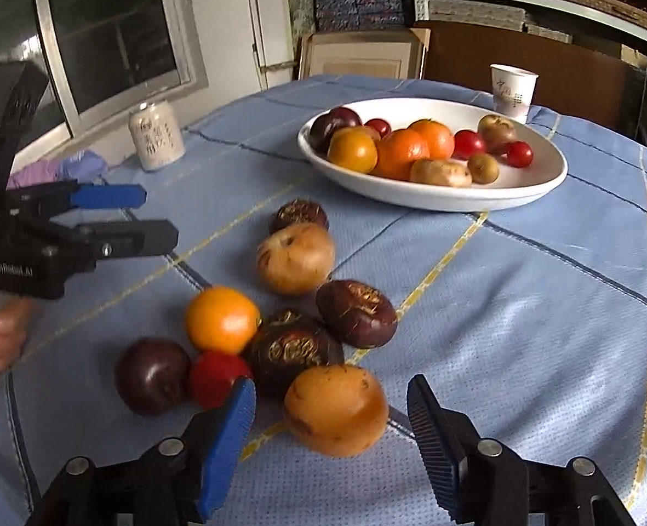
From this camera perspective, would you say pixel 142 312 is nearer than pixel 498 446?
No

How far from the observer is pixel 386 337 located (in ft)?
0.498

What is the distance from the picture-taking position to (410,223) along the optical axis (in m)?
0.240

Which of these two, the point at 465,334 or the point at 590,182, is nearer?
the point at 465,334

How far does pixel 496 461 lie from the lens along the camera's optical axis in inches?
2.49

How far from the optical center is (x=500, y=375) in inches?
5.64

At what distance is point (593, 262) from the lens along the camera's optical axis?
192 millimetres

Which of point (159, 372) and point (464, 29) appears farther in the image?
point (464, 29)

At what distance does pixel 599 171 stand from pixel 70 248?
498 millimetres

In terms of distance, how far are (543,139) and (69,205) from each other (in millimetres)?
429

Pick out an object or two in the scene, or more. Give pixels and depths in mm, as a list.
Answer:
- tan fruit (336, 411): 110 mm

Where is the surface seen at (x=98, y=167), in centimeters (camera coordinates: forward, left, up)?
(64.4, 52.5, 23.6)

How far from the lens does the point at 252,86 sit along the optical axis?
1458mm

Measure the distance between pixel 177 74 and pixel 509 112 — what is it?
1394mm

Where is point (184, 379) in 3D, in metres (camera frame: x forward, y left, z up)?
(0.137, 0.064, -0.052)

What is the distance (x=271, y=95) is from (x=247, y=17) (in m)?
1.072

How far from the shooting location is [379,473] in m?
0.117

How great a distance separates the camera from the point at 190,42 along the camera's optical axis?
1172mm
